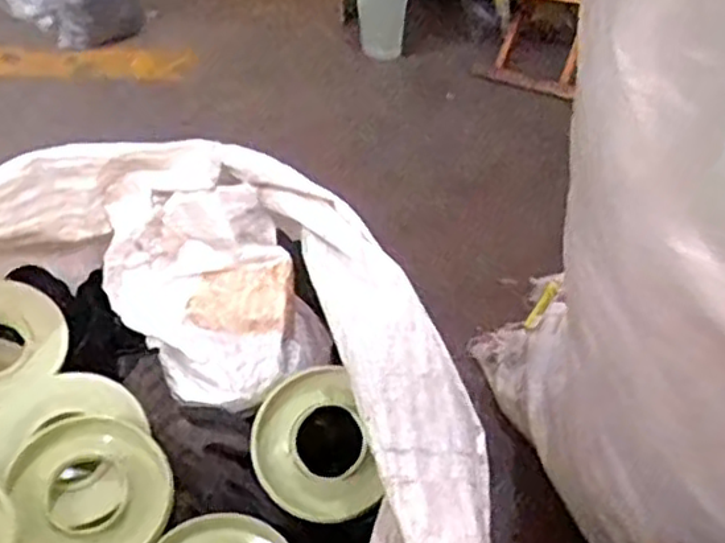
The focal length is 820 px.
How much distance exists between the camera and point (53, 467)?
69.6 cm

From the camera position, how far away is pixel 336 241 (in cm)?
75.7

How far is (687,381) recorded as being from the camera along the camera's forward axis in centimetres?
52.8

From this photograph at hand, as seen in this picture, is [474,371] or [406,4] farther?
[406,4]

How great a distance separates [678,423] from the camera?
0.574 metres

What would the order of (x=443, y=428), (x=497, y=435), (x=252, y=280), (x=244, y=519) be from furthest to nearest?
(x=497, y=435) → (x=252, y=280) → (x=244, y=519) → (x=443, y=428)

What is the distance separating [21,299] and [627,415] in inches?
22.17

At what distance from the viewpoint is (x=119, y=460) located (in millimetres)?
712

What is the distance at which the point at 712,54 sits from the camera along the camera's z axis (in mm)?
426

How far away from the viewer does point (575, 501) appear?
867 mm

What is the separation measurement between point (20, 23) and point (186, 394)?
2115mm

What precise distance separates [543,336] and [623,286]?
46.0cm

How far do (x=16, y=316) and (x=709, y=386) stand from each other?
616 millimetres

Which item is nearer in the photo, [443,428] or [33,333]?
[443,428]

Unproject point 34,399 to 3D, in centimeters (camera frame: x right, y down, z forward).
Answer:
(-28.9, 11.4, 74.4)

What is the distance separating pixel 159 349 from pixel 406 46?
1.835 m

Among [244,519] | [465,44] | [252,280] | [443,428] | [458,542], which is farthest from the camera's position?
[465,44]

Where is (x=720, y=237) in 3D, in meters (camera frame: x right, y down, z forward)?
(0.195, -0.019, 0.432)

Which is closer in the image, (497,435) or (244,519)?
(244,519)

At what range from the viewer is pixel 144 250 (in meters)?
0.782

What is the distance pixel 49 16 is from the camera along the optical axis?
2.382 meters

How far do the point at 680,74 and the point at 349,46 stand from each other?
2153 millimetres

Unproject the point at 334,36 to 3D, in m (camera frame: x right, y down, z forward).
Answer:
(-0.082, -0.718, 2.516)
